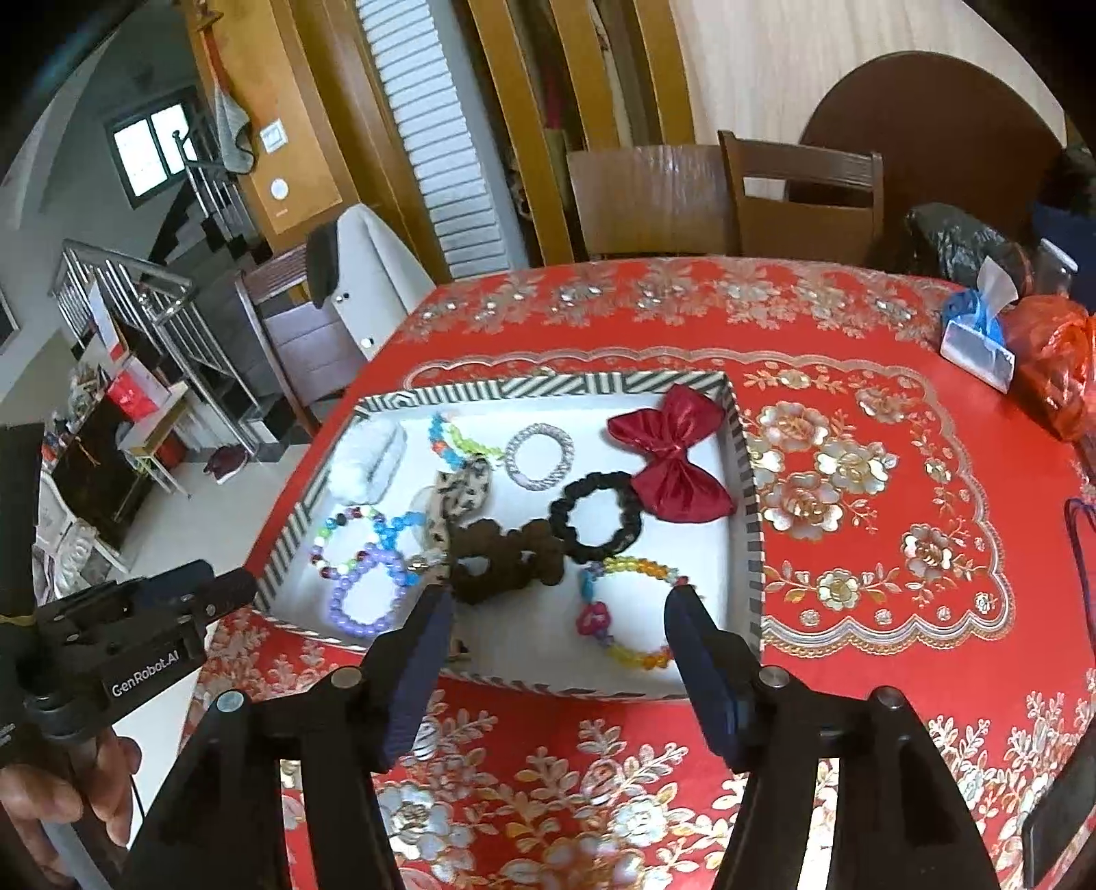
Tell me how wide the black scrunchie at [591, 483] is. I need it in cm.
6 centimeters or so.
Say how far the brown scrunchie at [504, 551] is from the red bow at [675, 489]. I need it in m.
Around 0.11 meters, point to point.
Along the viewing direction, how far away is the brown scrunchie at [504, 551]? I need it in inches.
10 inches from the camera.
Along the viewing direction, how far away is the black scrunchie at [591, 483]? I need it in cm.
Looks like 28 centimeters.
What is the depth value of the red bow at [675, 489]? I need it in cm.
Close to 26 centimeters.
